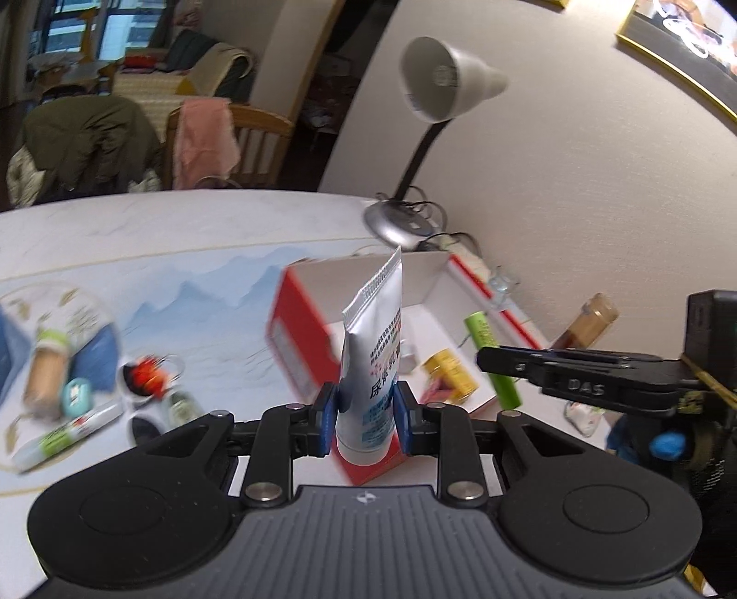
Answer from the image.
Does pixel x=332, y=191 lie farther from the camera than the red box located at x=300, y=341?
A. No B. Yes
=> B. Yes
Pixel x=445, y=73 or pixel x=304, y=162, which one's closer?
A. pixel x=445, y=73 B. pixel x=304, y=162
=> A. pixel x=445, y=73
Give an estimate of the distance between pixel x=445, y=73 and the red box located at x=300, y=341.
A. 22.9 centimeters B. 44.7 centimeters
=> B. 44.7 centimeters
Seen from the camera, which is farther off, pixel x=228, y=172 or the table located at x=184, y=226?
A. the table located at x=184, y=226 B. pixel x=228, y=172
=> B. pixel x=228, y=172
Does the gap between the lens and pixel x=451, y=314 exceed 30 centimeters?
A. Yes B. No
=> A. Yes
Depth-wise, pixel x=508, y=331 or pixel x=98, y=408: which comes first?
A. pixel x=98, y=408 B. pixel x=508, y=331
=> A. pixel x=98, y=408
